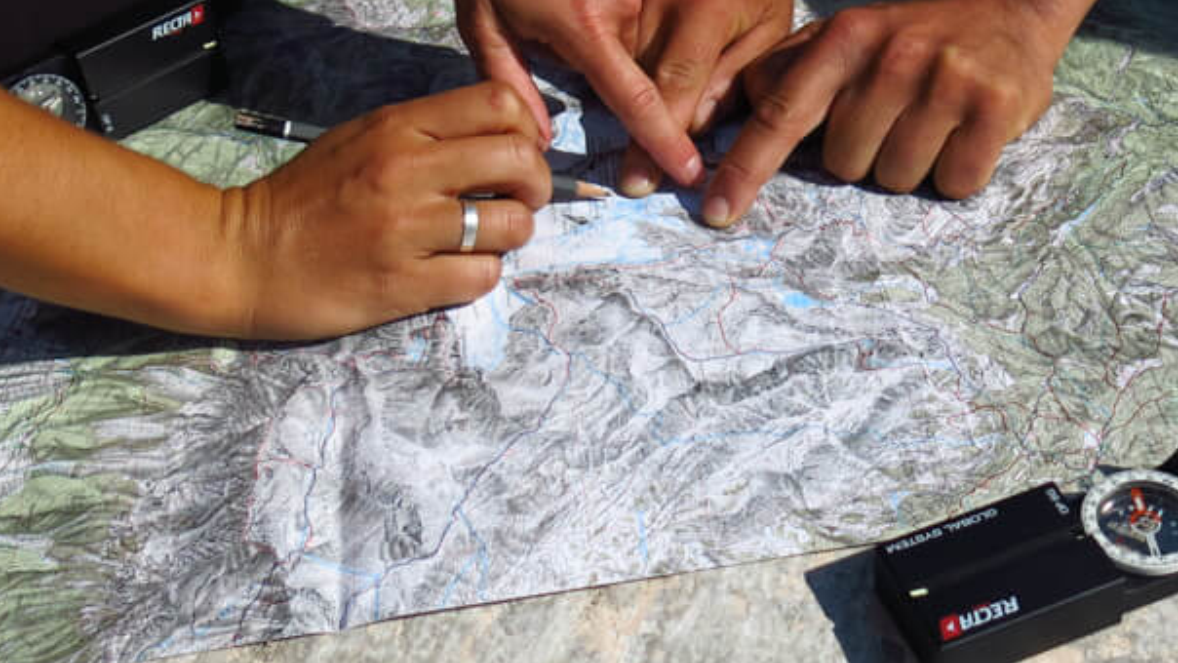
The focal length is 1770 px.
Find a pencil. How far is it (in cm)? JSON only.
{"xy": [311, 133], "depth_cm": 61.1}
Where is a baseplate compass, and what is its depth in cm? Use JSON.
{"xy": [1061, 560], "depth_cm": 47.9}
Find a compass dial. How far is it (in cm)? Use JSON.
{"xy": [1147, 521], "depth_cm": 49.3}
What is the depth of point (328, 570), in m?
0.49
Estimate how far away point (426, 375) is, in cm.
54.1
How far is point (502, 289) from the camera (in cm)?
56.8
